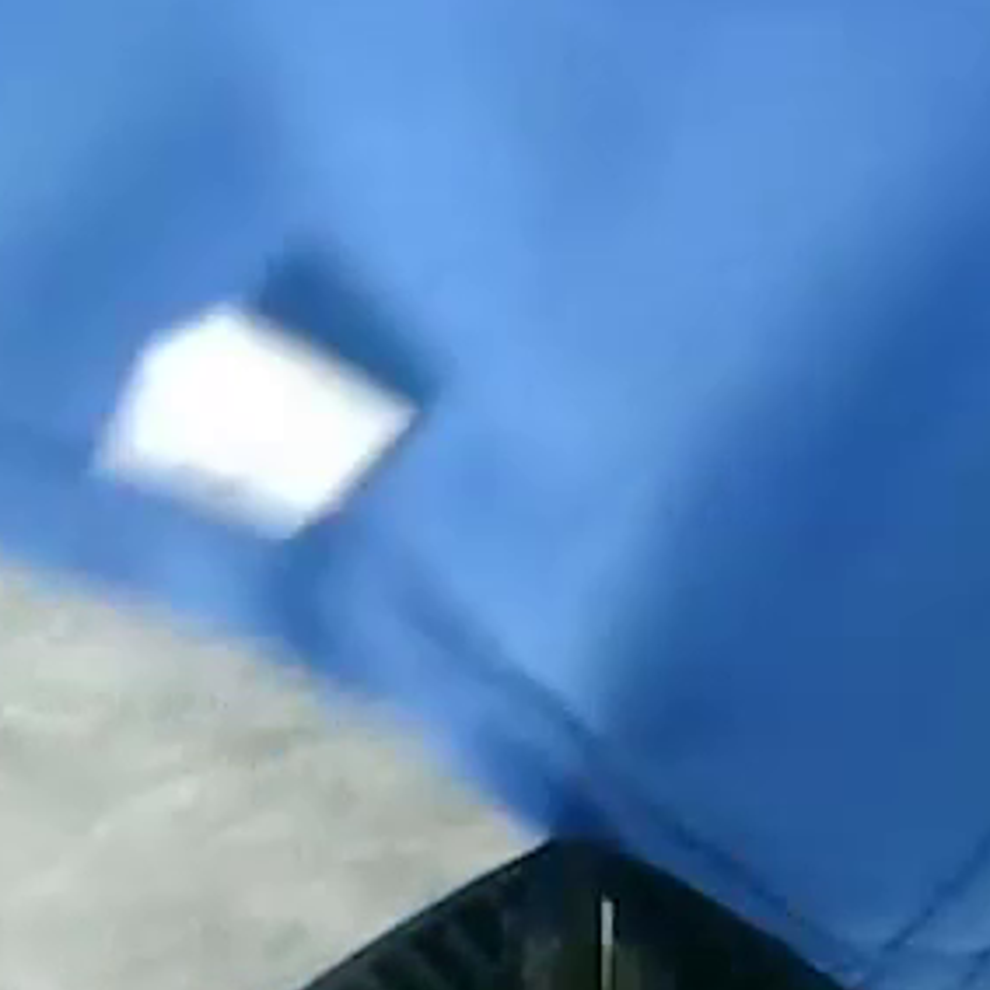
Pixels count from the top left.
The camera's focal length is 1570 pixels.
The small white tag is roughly 17 millimetres across.
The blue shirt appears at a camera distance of 104 millimetres.
